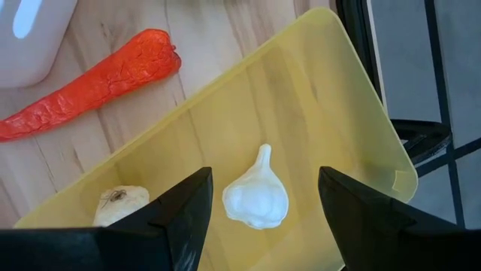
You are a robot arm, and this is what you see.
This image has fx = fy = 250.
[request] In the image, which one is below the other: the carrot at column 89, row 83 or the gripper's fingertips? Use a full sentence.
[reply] The gripper's fingertips appear below the carrot at column 89, row 83 in the image.
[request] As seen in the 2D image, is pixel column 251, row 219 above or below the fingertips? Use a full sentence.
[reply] In the 2D image, pixel column 251, row 219 is below the fingertips.
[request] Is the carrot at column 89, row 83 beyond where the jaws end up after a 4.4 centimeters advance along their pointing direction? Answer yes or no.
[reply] yes
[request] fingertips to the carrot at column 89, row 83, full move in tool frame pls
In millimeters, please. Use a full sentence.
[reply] In gripper coordinates, the offset from the fingertips to the carrot at column 89, row 83 is 116 millimeters left, 31 millimeters up and 76 millimeters forward.
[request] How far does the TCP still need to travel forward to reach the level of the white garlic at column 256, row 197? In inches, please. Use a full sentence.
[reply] The forward offset of the white garlic at column 256, row 197 from the gripper's fingertips along the gripper's pointing direction is 2.6 inches.
